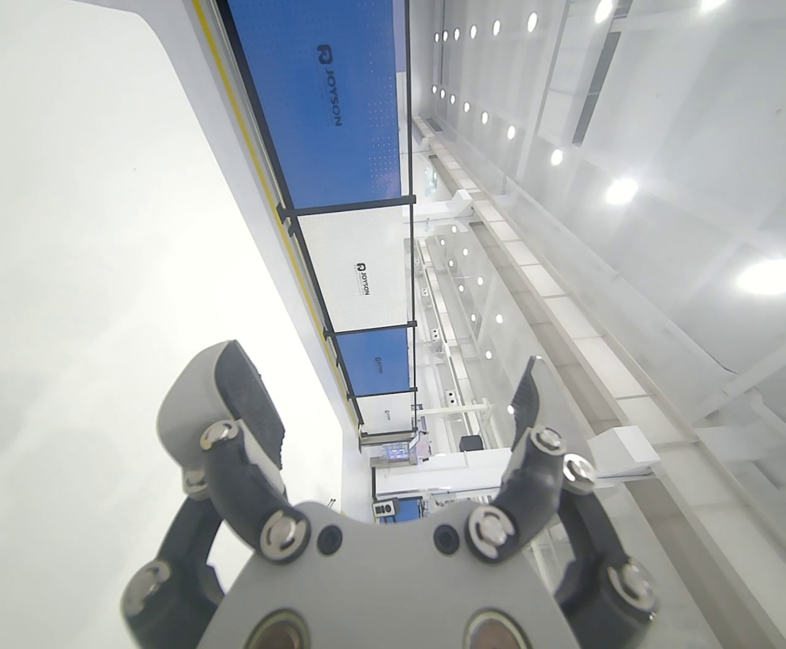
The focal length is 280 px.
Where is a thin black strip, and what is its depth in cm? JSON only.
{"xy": [410, 199], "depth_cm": 192.5}
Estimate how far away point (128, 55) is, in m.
0.227
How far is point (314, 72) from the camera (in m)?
1.487
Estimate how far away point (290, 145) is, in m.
1.699
